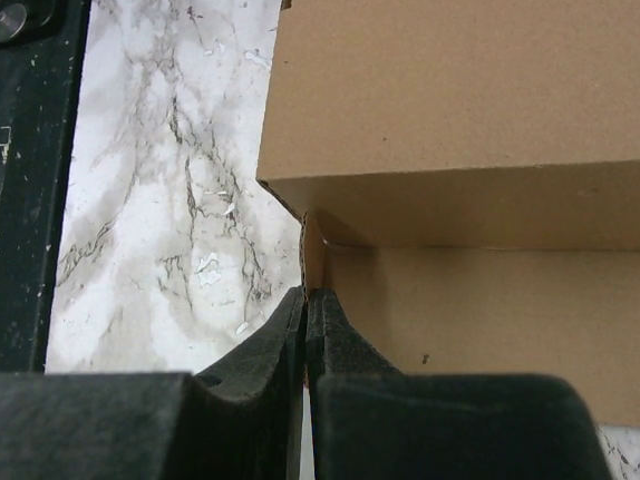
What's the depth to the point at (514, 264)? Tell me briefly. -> Roughly 5.9 inches from the viewpoint.
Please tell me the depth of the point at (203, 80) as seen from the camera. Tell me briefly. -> It's 9.1 inches away.
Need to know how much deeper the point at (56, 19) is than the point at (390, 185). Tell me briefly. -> Around 6.5 inches deeper.
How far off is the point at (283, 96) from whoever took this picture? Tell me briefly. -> It's 5.2 inches away.
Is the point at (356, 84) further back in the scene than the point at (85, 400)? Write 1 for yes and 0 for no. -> 1
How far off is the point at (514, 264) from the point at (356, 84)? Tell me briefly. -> Just about 3.2 inches.
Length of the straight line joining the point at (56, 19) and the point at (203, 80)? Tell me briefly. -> Approximately 5.3 inches.
